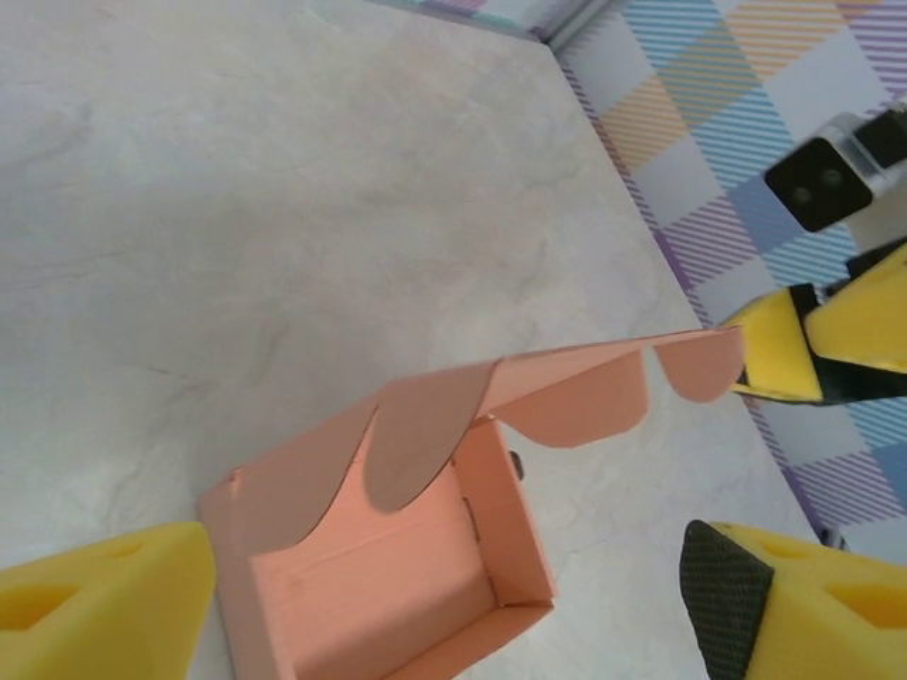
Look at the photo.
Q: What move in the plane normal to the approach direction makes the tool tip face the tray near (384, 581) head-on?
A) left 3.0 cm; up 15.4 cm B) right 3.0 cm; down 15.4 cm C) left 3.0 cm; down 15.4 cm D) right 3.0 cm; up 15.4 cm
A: C
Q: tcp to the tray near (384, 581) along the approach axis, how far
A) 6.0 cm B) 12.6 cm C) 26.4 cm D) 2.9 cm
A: B
